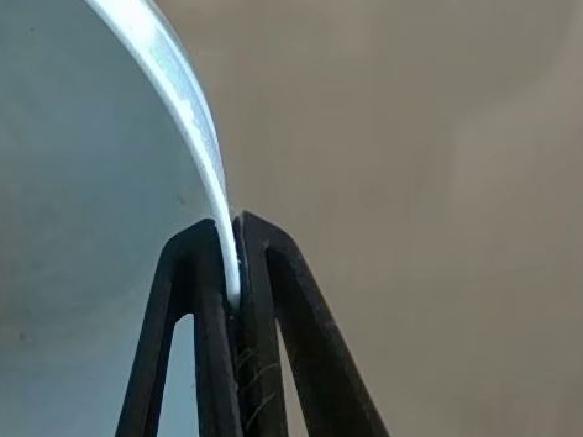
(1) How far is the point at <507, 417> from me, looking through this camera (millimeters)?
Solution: Approx. 482 millimeters.
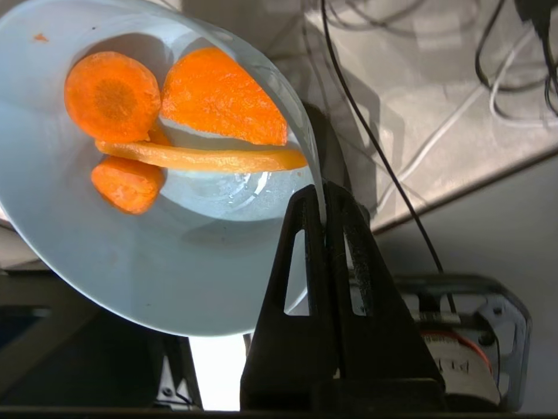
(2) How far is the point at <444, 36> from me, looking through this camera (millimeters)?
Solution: Approx. 580 millimeters.
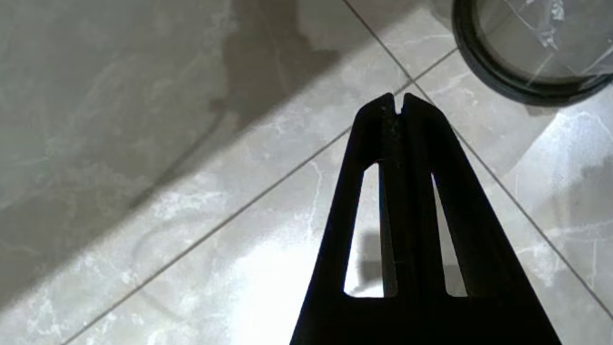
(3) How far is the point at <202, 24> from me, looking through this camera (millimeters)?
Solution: Approx. 811 millimeters.
